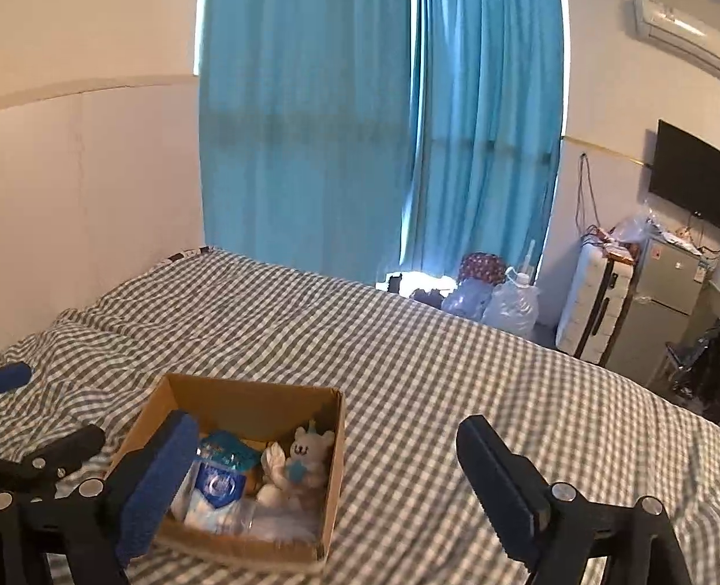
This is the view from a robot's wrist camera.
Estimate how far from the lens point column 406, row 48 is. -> about 68.4 inches
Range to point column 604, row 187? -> about 62.6 inches
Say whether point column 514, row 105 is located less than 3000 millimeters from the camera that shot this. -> yes
